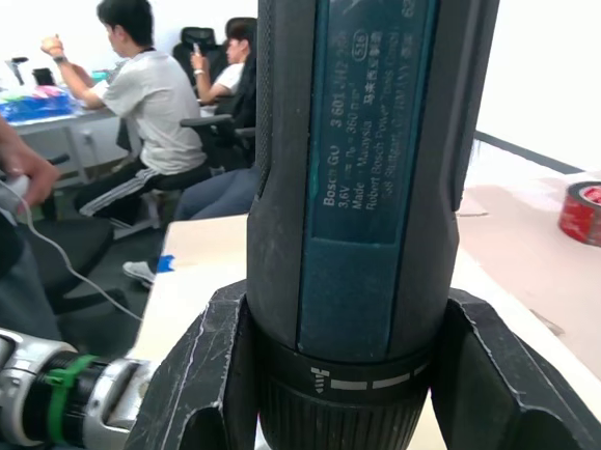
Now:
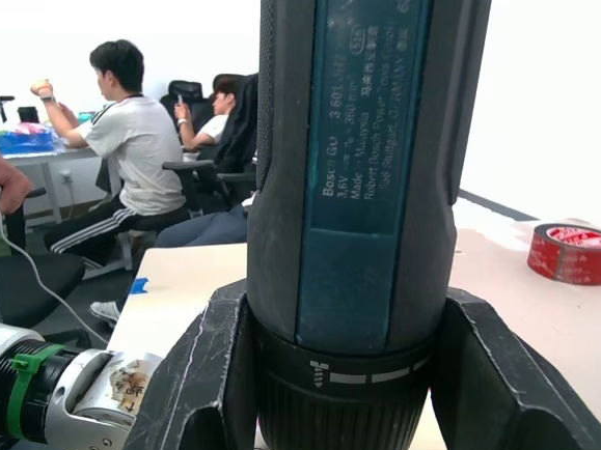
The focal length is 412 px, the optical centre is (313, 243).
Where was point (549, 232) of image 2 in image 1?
[583, 192]
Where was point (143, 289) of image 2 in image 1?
[170, 267]
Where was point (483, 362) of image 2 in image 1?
on the gripper
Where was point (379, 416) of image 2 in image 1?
on the gripper
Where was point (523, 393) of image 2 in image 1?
on the gripper
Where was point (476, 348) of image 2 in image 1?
on the gripper
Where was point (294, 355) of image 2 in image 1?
on the gripper
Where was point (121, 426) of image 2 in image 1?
hidden
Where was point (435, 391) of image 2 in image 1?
on the gripper
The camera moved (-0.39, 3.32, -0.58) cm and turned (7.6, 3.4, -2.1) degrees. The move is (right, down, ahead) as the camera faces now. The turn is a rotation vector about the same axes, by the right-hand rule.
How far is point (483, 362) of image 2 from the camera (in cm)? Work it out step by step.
Match in image 1: it moves with the camera, so can't triangulate
Depth: about 6.3 cm
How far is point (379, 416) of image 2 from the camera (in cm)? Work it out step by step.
Match in image 1: it moves with the camera, so can't triangulate
Depth: about 7.3 cm
